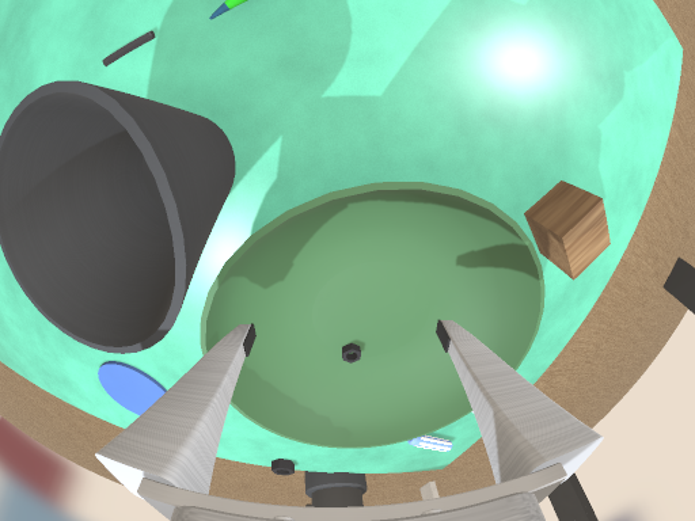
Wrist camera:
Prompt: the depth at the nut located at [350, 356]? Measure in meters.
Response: 0.205 meters

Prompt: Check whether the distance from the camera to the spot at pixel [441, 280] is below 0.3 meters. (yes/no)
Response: Yes

